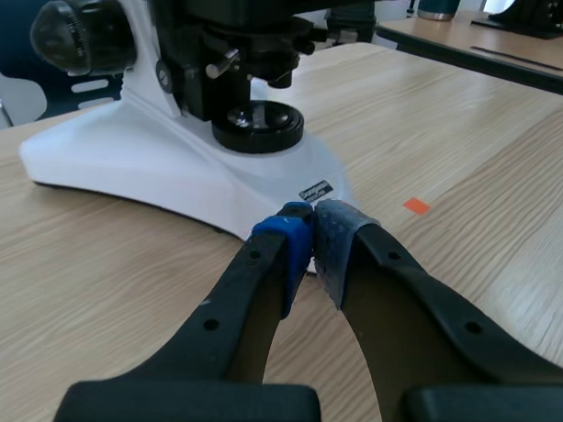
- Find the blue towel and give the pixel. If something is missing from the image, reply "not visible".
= not visible
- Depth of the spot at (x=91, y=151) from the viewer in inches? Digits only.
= 11.1
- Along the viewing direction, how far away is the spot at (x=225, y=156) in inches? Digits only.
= 9.4
